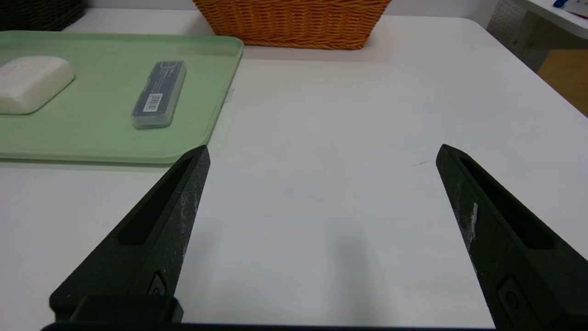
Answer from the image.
the spot at pixel (302,190) camera distance ... 25 centimetres
camera proximity the spot at pixel (307,176) vs the grey case at (159,94) ... The spot at pixel (307,176)
lens-to-spot at pixel (446,61) distance ... 42 centimetres
depth order the spot at pixel (323,166) vs the spot at pixel (278,122) - farther ... The spot at pixel (278,122)
camera proximity the spot at pixel (207,303) vs the tray at (91,138) ... The spot at pixel (207,303)
